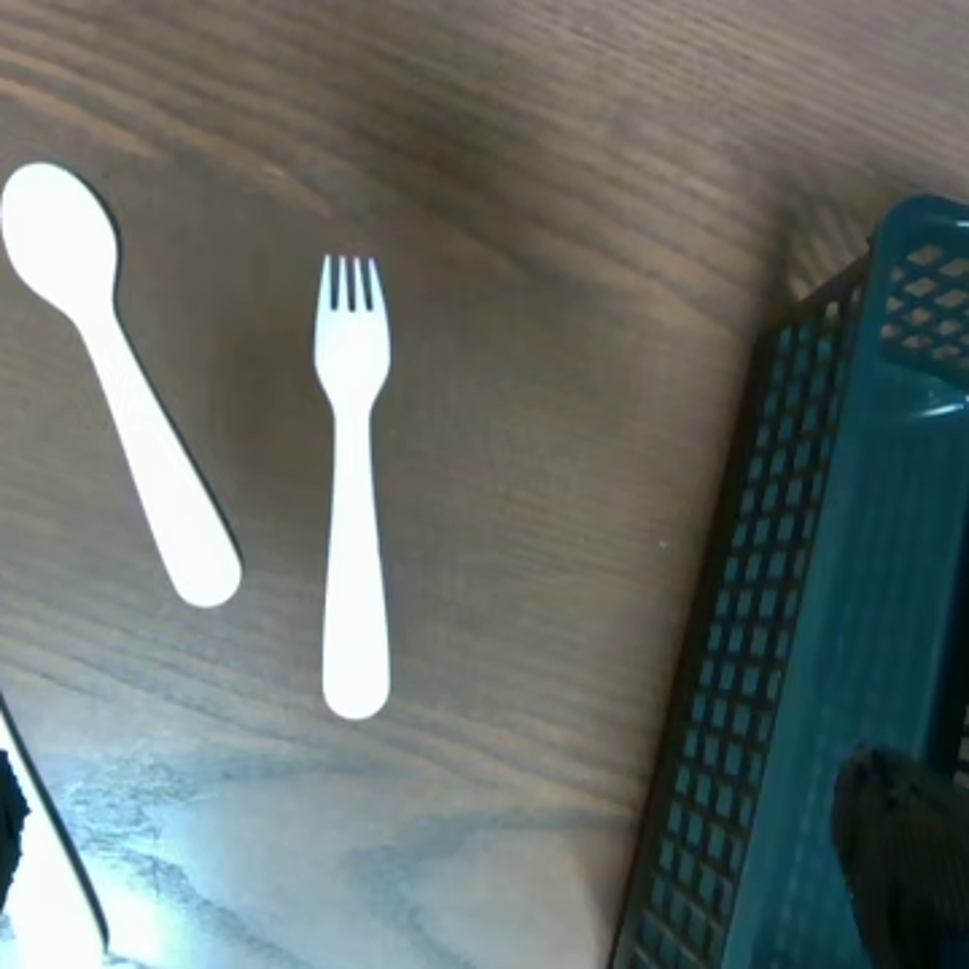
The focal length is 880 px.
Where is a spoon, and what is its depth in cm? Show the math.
Location: (63, 243)
Endpoints: (22, 166), (234, 590)
Apparent size = sqrt((234 - 22)^2 + (590 - 166)^2) = 474 px
Actual size ≈ 16.0 cm
Distance from the camera = focal length * actual size / apparent size = 880 * 16.0 / 474 = 29.7 cm
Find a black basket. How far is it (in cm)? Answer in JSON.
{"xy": [946, 604], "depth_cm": 33.7}
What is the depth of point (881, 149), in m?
0.358
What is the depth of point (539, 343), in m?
0.321
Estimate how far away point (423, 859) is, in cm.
29.5
